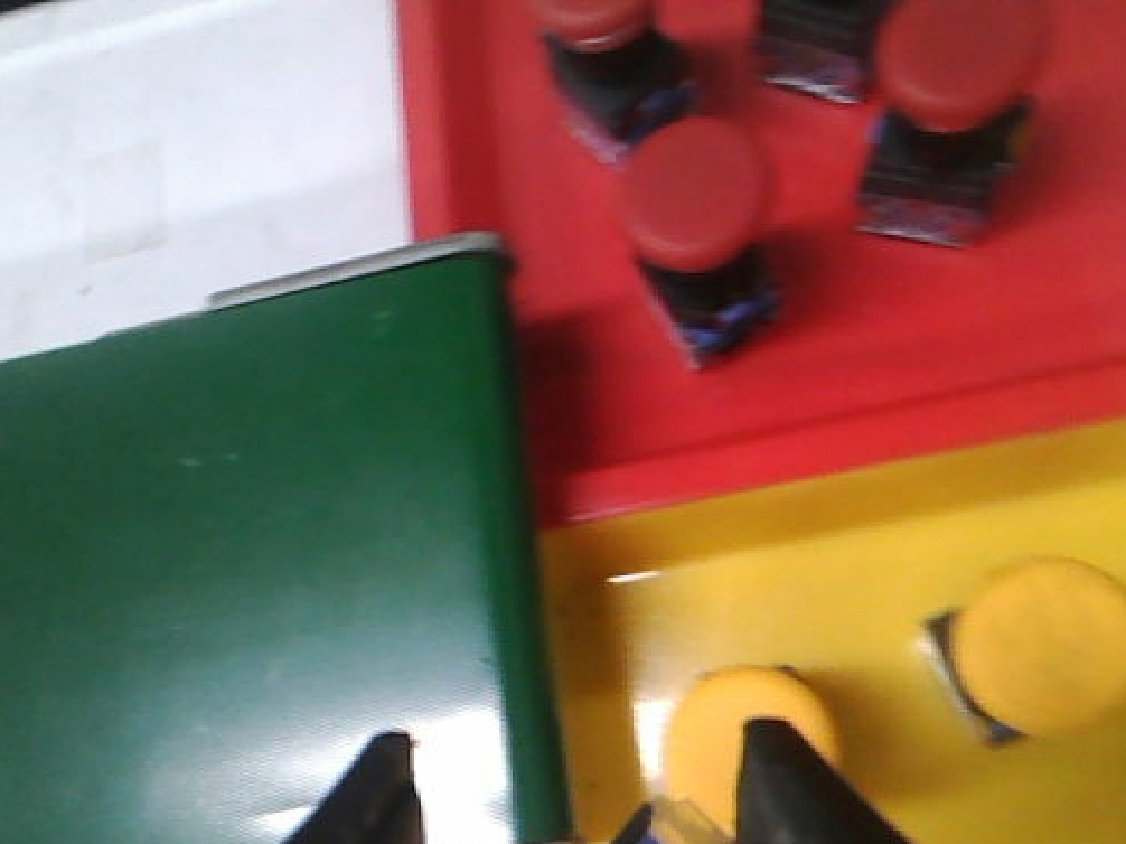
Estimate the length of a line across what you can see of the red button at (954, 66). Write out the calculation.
True span ≈ 3.5 cm
Endpoints: (878, 66), (1037, 66)
Span in the image = 1037 − 878 = 159 px
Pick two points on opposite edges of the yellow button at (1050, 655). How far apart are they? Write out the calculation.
True span ≈ 3.5 cm
Endpoints: (1021, 565), (1075, 729)
Span in the image = √((1075 − 1021)² + (729 − 565)²) = 173 px
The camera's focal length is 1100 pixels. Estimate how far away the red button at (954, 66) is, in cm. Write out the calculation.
Distance from the camera = focal length × true span / span in the image = 1100 × 3.5 / 159 = 24.2 cm
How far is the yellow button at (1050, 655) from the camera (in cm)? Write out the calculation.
Distance from the camera = focal length × true span / span in the image = 1100 × 3.5 / 173 = 22.3 cm
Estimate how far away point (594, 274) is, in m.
0.34
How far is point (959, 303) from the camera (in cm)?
32.1
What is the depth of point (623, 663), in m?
0.32
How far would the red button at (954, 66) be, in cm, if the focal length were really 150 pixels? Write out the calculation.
Distance from the camera = focal length × true span / span in the image = 150 × 3.5 / 159 = 3.3 cm
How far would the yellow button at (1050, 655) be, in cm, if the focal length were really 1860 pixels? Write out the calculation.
Distance from the camera = focal length × true span / span in the image = 1860 × 3.5 / 173 = 37.6 cm
